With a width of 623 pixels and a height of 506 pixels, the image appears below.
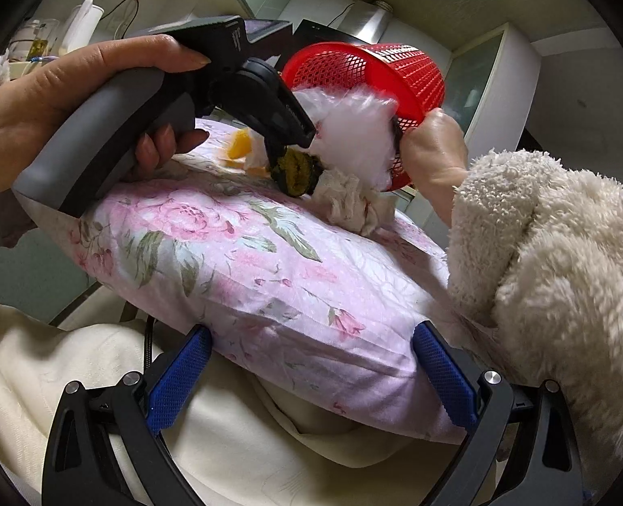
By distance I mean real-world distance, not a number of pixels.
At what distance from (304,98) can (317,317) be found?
7.53 inches

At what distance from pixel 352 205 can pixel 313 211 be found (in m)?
0.035

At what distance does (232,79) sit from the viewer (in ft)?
0.359

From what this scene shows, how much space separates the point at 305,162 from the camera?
0.222 metres

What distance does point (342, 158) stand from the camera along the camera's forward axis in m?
0.215

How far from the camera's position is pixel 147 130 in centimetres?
10.2

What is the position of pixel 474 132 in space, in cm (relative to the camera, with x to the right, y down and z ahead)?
(80.2, -60.1, 92.9)

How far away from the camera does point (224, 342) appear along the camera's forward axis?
0.319 ft

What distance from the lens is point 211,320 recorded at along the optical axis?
0.096 meters

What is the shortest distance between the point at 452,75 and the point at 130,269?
217.2cm

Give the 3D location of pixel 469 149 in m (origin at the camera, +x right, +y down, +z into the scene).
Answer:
(0.770, -0.510, 0.965)

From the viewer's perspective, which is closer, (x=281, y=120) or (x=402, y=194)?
(x=281, y=120)

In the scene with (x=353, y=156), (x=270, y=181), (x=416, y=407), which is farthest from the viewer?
(x=270, y=181)

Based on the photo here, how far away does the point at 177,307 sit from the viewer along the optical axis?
96 millimetres

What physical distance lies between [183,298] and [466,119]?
58.01 inches

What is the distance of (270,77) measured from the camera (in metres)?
0.121

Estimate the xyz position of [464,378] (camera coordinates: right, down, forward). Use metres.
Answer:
(0.053, 0.043, 0.066)

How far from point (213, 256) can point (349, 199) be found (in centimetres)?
14.8

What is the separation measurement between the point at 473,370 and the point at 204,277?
0.110m

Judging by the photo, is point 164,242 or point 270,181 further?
point 270,181

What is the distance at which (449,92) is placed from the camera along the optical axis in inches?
51.33

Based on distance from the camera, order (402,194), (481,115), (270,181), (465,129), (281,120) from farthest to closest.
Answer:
1. (402,194)
2. (465,129)
3. (481,115)
4. (270,181)
5. (281,120)

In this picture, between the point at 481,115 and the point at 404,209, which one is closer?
the point at 481,115
